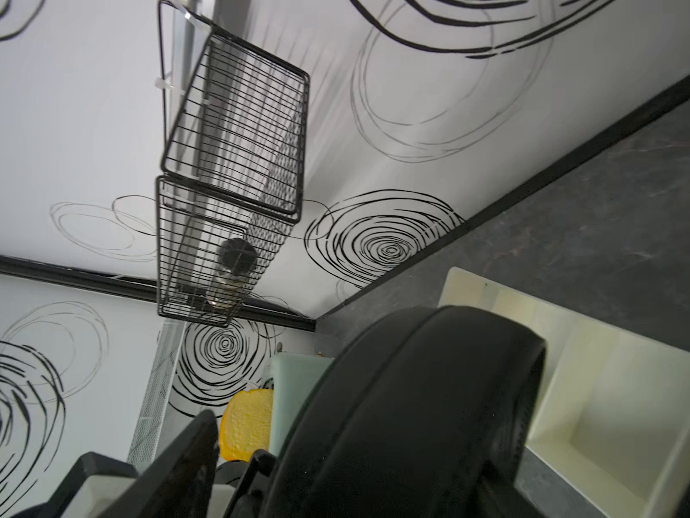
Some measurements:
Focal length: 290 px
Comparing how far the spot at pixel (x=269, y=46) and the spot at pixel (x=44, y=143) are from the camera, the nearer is the spot at pixel (x=269, y=46).
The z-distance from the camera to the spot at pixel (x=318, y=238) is 591 mm.
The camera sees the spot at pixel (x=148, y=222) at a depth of 528 mm.
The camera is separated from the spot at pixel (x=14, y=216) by 498 mm.
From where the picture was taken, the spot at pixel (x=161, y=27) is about 279 mm away.
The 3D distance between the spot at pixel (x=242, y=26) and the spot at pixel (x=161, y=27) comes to 81 mm.
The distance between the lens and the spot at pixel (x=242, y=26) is 303 mm.
